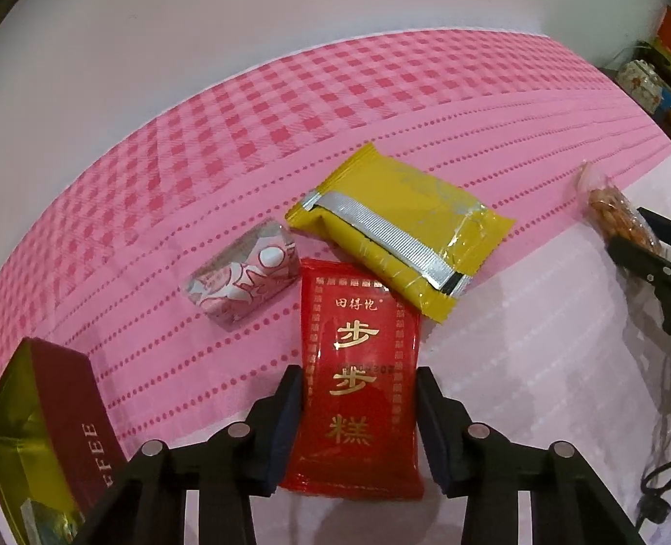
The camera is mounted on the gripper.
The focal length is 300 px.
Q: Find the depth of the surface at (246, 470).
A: roughly 2.4 inches
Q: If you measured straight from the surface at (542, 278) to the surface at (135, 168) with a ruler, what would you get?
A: roughly 12.2 inches
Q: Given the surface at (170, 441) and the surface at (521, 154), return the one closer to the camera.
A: the surface at (170, 441)
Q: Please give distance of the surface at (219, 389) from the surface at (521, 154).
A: roughly 9.3 inches
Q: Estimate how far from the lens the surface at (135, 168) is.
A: roughly 8.2 inches
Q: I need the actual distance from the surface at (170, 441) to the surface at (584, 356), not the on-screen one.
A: roughly 8.7 inches
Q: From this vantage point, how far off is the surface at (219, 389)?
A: roughly 5.0 inches
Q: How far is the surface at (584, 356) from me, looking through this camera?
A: roughly 4.4 inches
